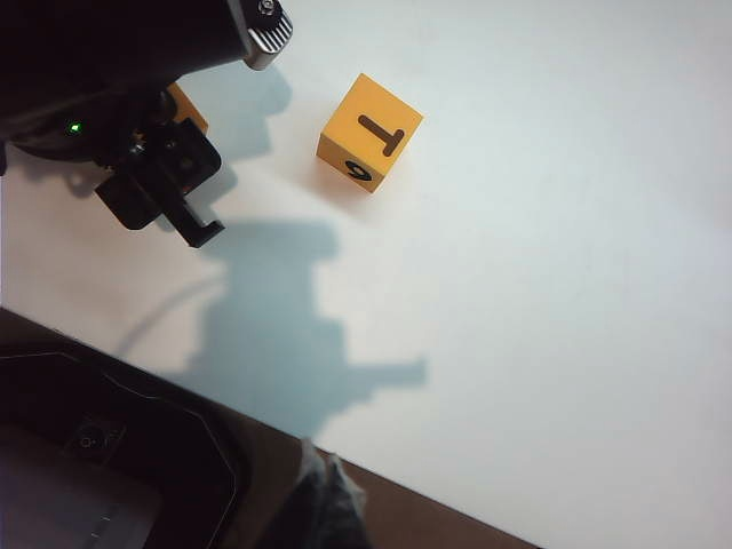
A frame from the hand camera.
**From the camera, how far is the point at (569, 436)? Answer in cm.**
41 centimeters

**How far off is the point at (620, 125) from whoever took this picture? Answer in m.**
0.43 meters

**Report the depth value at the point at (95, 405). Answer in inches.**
37 inches

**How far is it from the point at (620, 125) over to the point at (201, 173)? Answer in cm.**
35 centimeters

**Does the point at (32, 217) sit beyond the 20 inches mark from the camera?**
no

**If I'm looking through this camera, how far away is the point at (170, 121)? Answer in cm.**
25 centimeters

